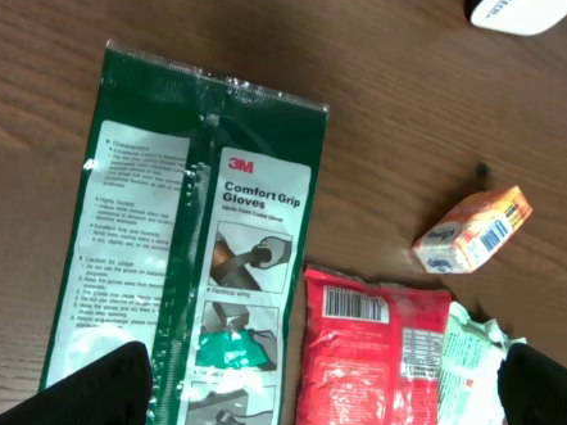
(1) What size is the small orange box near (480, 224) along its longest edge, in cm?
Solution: About 8.6 centimetres.
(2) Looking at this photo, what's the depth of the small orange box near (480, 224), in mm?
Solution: About 281 millimetres.
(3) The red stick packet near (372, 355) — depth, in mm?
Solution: About 263 millimetres.
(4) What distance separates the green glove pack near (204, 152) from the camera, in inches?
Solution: About 10.0 inches.
